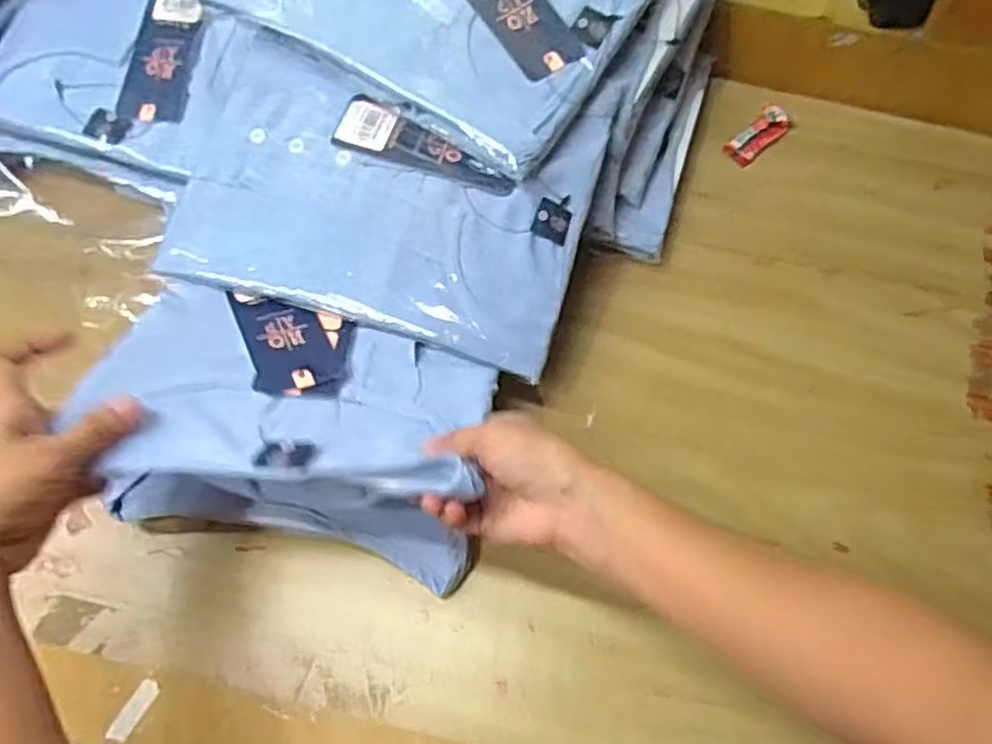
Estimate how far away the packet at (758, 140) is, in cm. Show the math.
Edges: (732, 160), (786, 112)
Physical size ~ 5.9 cm
Size in pixels = sqrt((786 - 732)**2 + (160 - 112)**2) = 72 px
Focal length ~ 700 px
Depth = focal length * physical size / size in pixels = 700 * 5.9 / 72 = 57.4 cm
